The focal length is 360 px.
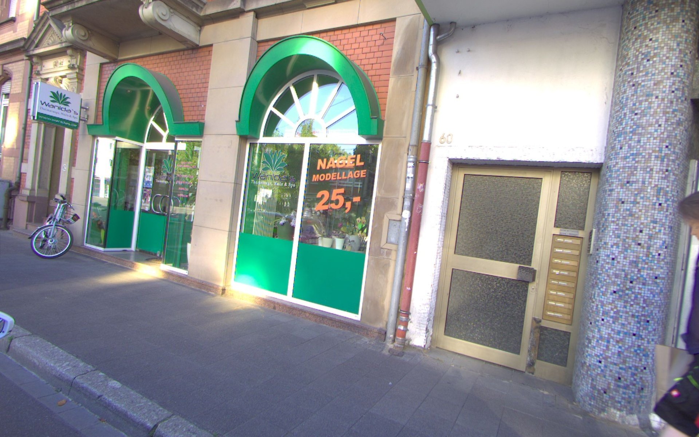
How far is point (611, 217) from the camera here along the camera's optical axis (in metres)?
3.18

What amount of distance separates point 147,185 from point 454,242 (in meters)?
6.61

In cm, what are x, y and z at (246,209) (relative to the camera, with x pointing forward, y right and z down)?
(576, -168, -30)

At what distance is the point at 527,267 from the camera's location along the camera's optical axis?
399cm

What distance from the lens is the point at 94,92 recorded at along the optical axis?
24.9 feet

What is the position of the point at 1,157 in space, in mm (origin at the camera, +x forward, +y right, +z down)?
(10160, -9894, -1930)

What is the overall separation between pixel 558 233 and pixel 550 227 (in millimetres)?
103

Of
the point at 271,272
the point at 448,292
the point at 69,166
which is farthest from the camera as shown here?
the point at 69,166

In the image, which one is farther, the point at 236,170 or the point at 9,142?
the point at 9,142

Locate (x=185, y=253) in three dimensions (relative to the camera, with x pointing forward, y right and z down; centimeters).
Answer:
(680, -313, 45)

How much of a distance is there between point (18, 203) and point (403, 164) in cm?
1041

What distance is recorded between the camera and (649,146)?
2.99m

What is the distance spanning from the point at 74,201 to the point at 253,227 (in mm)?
4760

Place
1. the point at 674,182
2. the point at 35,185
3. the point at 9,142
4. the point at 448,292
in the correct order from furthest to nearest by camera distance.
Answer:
1. the point at 9,142
2. the point at 35,185
3. the point at 448,292
4. the point at 674,182

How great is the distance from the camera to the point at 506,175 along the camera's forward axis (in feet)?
13.5

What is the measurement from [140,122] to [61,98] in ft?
4.77

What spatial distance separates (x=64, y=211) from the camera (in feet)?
23.2

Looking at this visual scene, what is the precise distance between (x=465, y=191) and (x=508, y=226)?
616 mm

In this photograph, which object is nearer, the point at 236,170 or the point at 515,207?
the point at 515,207

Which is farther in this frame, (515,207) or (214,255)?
(214,255)

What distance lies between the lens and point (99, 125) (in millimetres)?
7189

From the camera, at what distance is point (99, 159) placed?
294 inches

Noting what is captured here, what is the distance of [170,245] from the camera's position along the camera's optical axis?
650 centimetres
